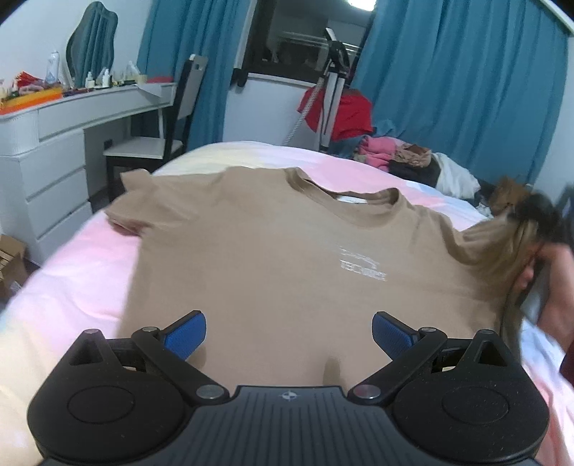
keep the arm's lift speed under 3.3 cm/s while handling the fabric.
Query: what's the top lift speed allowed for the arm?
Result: under 3.3 cm/s
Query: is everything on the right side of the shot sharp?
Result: no, the hand or gripper shape at the right edge is blurry.
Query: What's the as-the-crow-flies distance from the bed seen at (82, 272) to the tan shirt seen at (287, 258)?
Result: roughly 21.9 cm
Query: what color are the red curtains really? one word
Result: blue
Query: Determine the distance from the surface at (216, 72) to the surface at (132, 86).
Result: roughly 56.3 cm
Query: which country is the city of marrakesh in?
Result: marrakesh is in morocco.
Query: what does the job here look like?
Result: spreading out or folding a shirt
